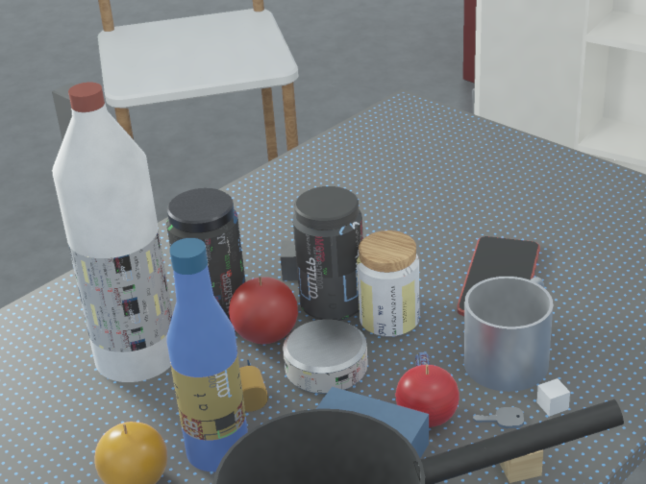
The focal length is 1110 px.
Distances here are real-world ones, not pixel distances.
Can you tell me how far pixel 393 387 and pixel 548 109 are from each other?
4.717 feet

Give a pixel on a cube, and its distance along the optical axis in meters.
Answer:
(553, 397), 1.058 meters

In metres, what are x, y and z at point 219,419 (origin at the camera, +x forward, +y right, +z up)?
(1.000, -0.093, -0.159)

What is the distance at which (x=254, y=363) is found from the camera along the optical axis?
3.809 feet

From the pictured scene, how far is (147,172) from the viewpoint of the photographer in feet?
3.473

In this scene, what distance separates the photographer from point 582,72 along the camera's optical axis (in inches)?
95.59

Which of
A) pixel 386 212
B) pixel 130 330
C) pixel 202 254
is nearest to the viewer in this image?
pixel 202 254

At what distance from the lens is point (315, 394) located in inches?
43.91

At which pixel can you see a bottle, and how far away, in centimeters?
(203, 361), 96.1 centimeters

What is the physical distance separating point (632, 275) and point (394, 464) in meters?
0.446

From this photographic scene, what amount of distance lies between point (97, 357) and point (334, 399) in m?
0.263

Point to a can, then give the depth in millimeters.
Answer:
[325, 355], 1110 millimeters

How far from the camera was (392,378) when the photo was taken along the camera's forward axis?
1.128m

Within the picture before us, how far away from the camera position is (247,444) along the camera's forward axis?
0.939 m

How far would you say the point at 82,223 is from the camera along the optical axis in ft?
3.424

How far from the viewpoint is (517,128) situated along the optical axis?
2.385 metres

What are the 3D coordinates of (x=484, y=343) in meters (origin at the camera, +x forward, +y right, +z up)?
(1.079, 0.158, -0.099)

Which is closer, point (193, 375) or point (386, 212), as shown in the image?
point (193, 375)

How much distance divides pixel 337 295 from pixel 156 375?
208 millimetres

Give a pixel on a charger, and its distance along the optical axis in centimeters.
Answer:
[253,388], 108.3 centimeters

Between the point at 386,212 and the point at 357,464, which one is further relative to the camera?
the point at 386,212
